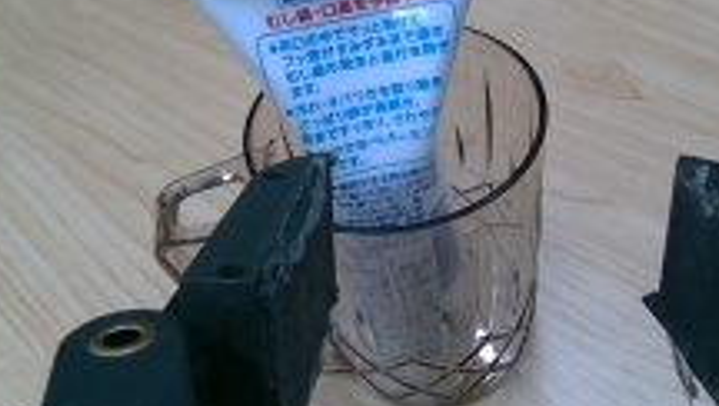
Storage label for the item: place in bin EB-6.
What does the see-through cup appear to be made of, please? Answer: Tinted glass or clear plastic
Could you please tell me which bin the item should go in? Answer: The item should go in bin EB-6.
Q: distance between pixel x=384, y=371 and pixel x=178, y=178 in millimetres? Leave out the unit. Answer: 155
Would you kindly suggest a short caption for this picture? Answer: Printed tube in a tinted mug
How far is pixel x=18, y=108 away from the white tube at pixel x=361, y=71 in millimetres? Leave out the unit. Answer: 293
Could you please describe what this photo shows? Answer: A white tube with Japanese printing in blue and red stands in a clear, brownish mug with a handle on a light wood-grain surface. Two dark gripper jaws are visible, one at the lower left and the other at the right edge.
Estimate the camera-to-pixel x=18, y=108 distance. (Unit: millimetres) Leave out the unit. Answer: 387
